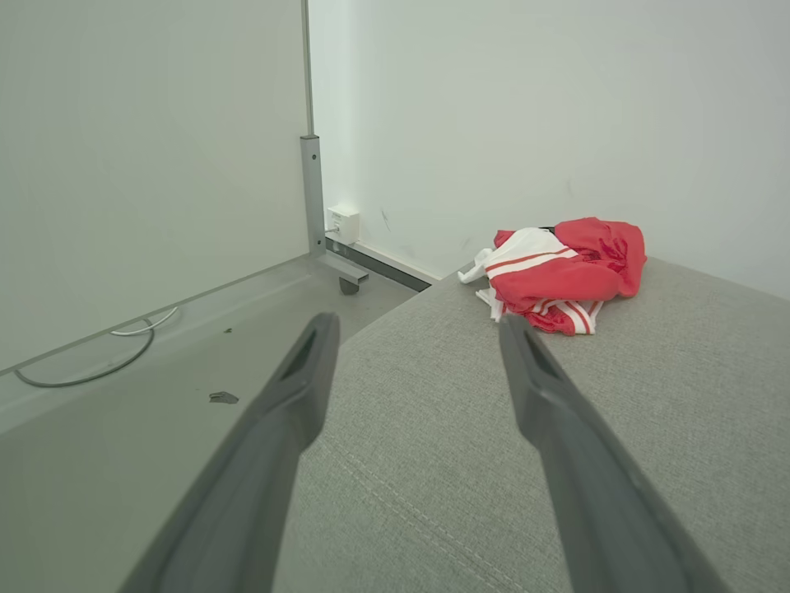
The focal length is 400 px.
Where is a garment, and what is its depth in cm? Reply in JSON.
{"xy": [555, 273], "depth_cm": 34.8}
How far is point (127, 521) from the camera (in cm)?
46.7
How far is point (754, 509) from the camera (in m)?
0.208
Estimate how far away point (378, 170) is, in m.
0.959
